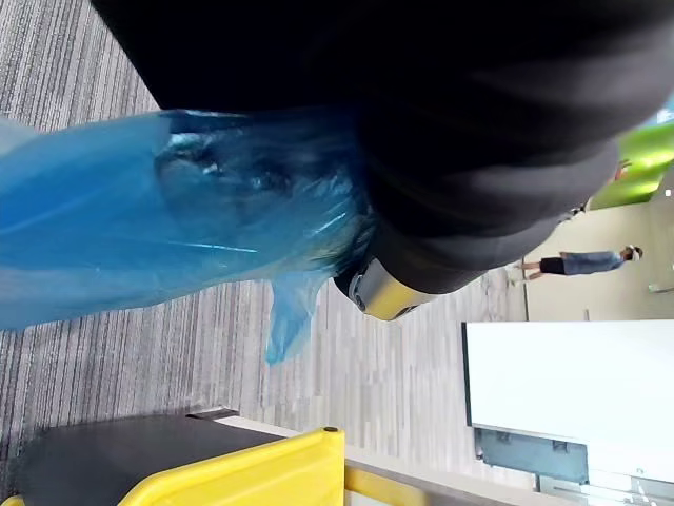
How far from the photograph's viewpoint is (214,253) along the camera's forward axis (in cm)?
9.4

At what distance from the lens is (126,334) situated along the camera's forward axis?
0.682m

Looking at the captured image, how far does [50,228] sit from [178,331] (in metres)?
0.778

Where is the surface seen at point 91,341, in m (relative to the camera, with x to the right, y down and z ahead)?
(-0.496, 0.150, 0.630)

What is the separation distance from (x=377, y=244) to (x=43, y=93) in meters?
0.825

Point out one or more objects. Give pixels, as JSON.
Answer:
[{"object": "person", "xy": [590, 263]}]

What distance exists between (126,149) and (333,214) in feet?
0.172

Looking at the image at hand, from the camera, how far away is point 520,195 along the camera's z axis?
6.1 cm

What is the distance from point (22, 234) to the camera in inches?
3.29

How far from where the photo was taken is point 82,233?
0.085 metres

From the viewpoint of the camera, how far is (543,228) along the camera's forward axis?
0.077 m

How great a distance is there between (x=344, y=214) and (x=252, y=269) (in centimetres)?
3.5

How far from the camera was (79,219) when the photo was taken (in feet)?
0.270

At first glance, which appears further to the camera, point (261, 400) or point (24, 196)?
point (261, 400)

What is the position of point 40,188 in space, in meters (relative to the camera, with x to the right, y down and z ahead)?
(-0.075, -0.019, 0.078)

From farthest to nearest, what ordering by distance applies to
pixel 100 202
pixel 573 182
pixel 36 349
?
1. pixel 36 349
2. pixel 100 202
3. pixel 573 182

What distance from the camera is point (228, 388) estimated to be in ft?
2.814

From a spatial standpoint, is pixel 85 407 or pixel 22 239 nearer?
pixel 22 239
